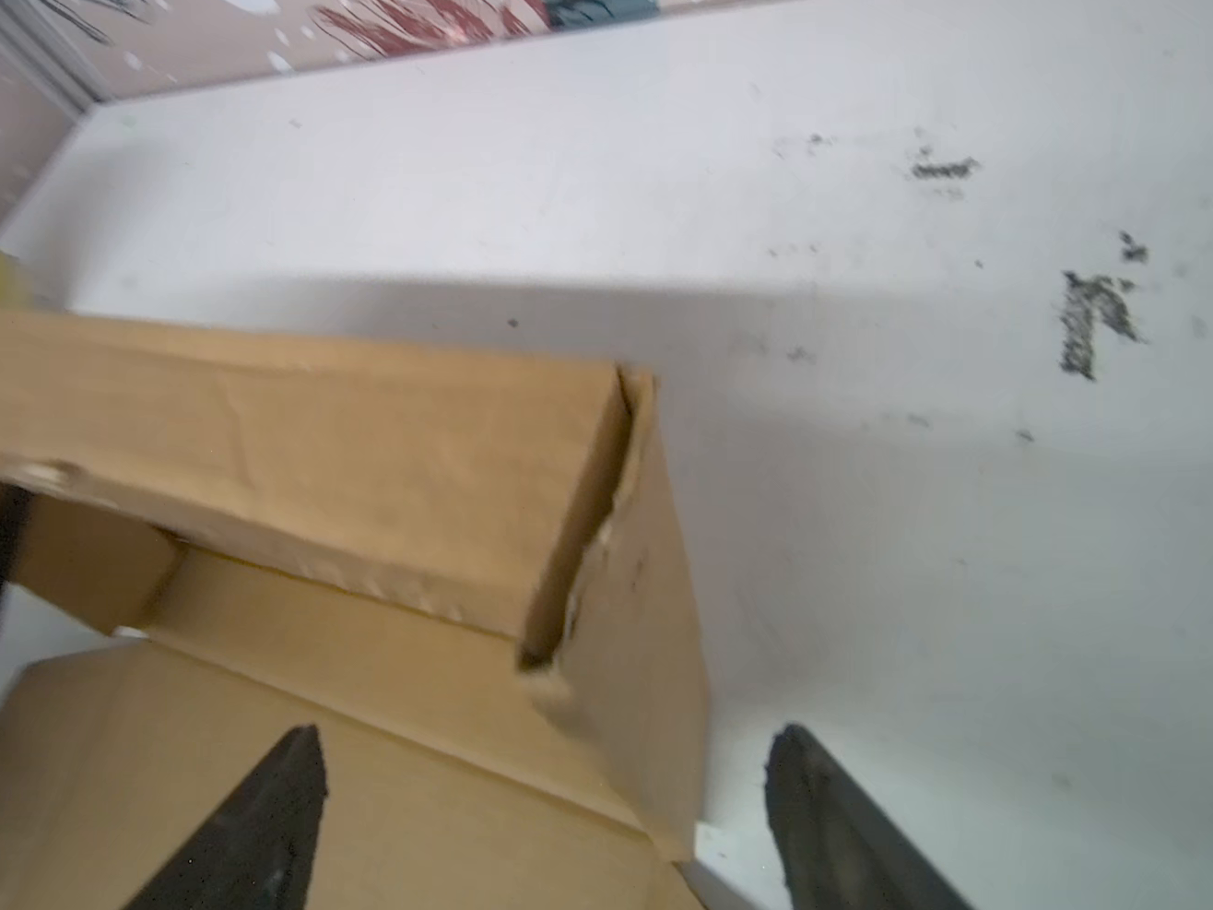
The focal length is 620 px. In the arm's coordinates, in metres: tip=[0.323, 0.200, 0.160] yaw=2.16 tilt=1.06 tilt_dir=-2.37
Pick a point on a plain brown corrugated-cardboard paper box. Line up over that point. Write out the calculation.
Plain brown corrugated-cardboard paper box: pixel (338, 512)
Going straight down, the gripper lands at: (675, 793)
Gap right in the picture ≈ -0.025 m
Gap up in the picture ≈ 0.030 m
Picture right, in the arm's axes = (cos(yaw), sin(yaw)) = (cos(2.16), sin(2.16)) = (-0.556, 0.831)
Picture up, in the arm's axes = (-sin(yaw), cos(yaw)) = (-0.831, -0.556)
Move = gap right × picture right + gap up × picture up = -0.025 × (-0.556, 0.831) + 0.030 × (-0.831, -0.556) = (-0.011, -0.037) m
Goal = tip + move = (0.323, 0.200) + (-0.011, -0.037) = (0.312, 0.163) m
Distance to move = √((-0.011)² + (-0.037)²) = 0.039 m
Lined up to begin with (within 0.02 m)? 0.039 ≥ 0.02, so no
